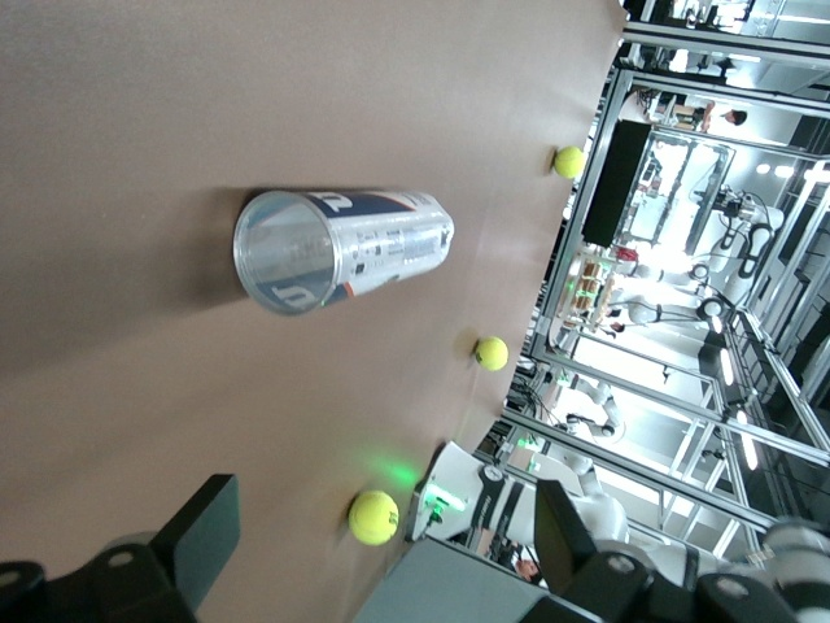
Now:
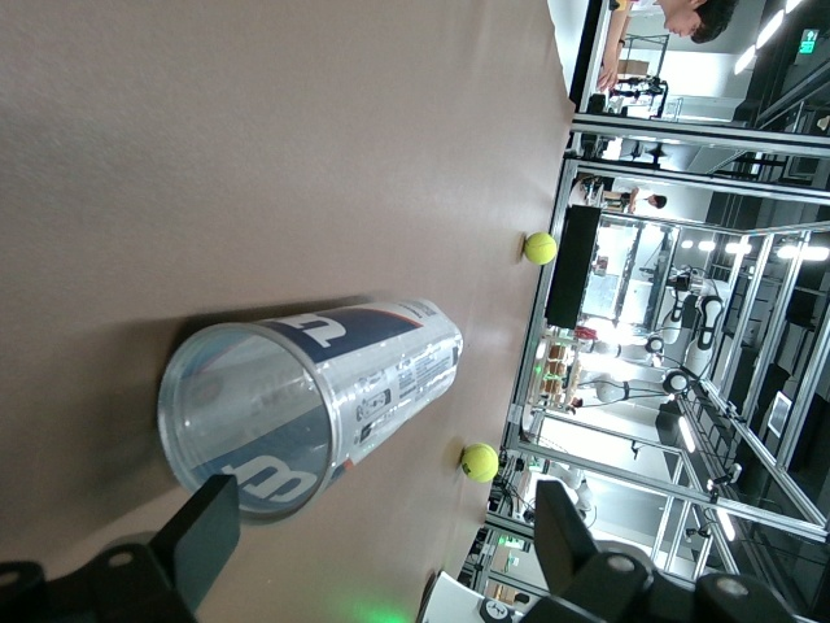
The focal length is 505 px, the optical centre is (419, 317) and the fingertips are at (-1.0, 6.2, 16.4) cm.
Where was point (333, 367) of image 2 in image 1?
[340, 225]
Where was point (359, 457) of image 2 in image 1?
[358, 288]
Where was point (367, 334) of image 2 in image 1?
[368, 209]
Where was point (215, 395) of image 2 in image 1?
[266, 235]
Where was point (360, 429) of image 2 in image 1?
[355, 265]
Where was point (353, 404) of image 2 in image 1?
[351, 249]
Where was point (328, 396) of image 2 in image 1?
[335, 243]
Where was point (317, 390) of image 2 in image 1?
[328, 236]
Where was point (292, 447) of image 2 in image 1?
[316, 281]
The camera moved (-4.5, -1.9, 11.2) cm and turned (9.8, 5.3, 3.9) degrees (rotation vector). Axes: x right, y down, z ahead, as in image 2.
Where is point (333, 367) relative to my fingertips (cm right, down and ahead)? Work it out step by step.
Match in image 1: (340, 225)
Lens distortion: small
Without the rotation = (340, 225) rotated by (-9.8, -5.3, -3.9) degrees = (290, 319)
Disparity in y = 319 - 367 = -48 px
Pixels from centre = 319 - 317 = 2 px
Depth = (focal length · move down - pixels from centre · move ahead) / disparity = (505 · (-1.9) - 2 · 11.2) / (-48) = (-959.5 - 22.4) / (-48) = -981.9 / (-48) = 20.5 cm
Right of the camera = (x - centre x) · depth / focal length = (333 - 419) · 20.5 / 505 = -3.5 cm
Down from the camera = (y - centre y) · depth / focal length = (367 - 317) · 20.5 / 505 = 2.0 cm
From the fingertips = (right, down, depth) - fingertips = (-3.5, 2.0, 20.5) - (-1.0, 6.2, 16.4) = (-2.5, -4.2, 4.1) cm
Between the fingers? no
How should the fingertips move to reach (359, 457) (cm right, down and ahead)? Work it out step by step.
Match in image 1: (358, 288)
Lens distortion: small
Without the rotation = (358, 288) rotated by (-9.8, -5.3, -3.9) degrees = (310, 381)
Disparity in y = 381 - 457 = -76 px
Pixels from centre = 381 - 317 = 64 px
Depth = (focal length · move down - pixels from centre · move ahead) / disparity = (505 · (-1.9) - 64 · 11.2) / (-76) = (-959.5 - 716.8) / (-76) = -1676.3 / (-76) = 22.1 cm
Right of the camera = (x - centre x) · depth / focal length = (359 - 419) · 22.1 / 505 = -2.6 cm
Down from the camera = (y - centre y) · depth / focal length = (457 - 317) · 22.1 / 505 = 6.1 cm
From the fingertips = (right, down, depth) - fingertips = (-2.6, 6.1, 22.1) - (-1.0, 6.2, 16.4) = (-1.6, -0.1, 5.7) cm
Between the fingers? no
